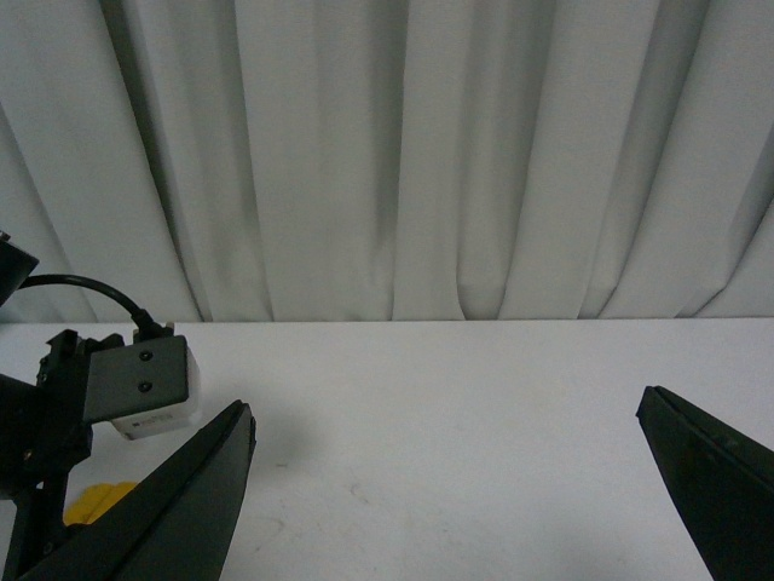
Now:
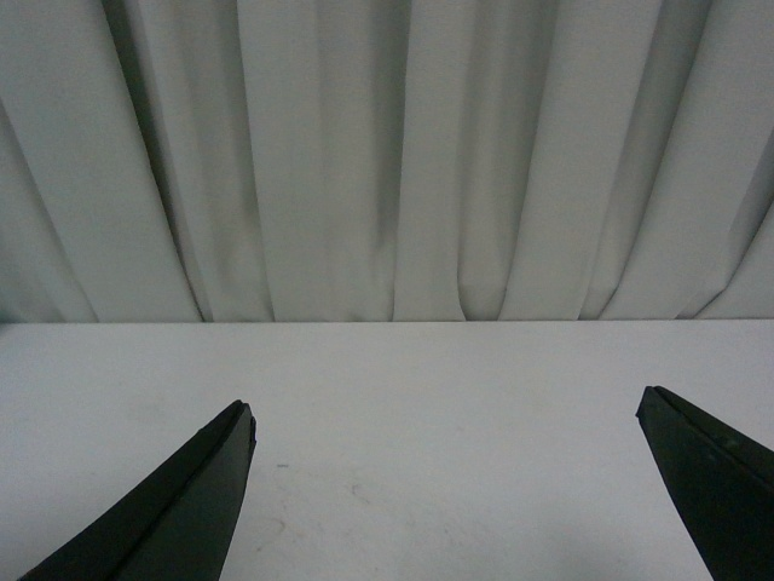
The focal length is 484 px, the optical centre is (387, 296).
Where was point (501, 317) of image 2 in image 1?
[500, 316]
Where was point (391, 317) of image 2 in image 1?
[390, 317]
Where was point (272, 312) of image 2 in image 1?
[271, 312]
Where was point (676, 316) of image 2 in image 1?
[676, 315]
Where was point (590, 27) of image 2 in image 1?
[588, 25]
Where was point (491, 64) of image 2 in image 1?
[489, 63]
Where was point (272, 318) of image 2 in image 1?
[271, 318]
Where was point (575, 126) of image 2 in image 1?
[573, 125]
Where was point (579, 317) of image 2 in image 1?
[579, 316]
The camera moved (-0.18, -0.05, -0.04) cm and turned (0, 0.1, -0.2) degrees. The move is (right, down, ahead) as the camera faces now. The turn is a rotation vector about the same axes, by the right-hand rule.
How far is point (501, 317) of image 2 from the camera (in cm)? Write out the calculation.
Match in image 1: (500, 316)
Lens distortion: small
Without the rotation = (500, 316) rotated by (0, -0.1, 0.2) degrees = (499, 316)
Disparity in x = 499 − 501 = -2 px, too small to triangulate
Depth by eye ≈ 58.3 cm
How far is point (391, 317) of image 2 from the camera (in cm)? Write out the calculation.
Match in image 1: (390, 317)
Lens distortion: small
Without the rotation = (390, 317) rotated by (0, -0.1, 0.2) degrees = (389, 317)
Disparity in x = 389 − 391 = -2 px, too small to triangulate
Depth by eye ≈ 58.6 cm
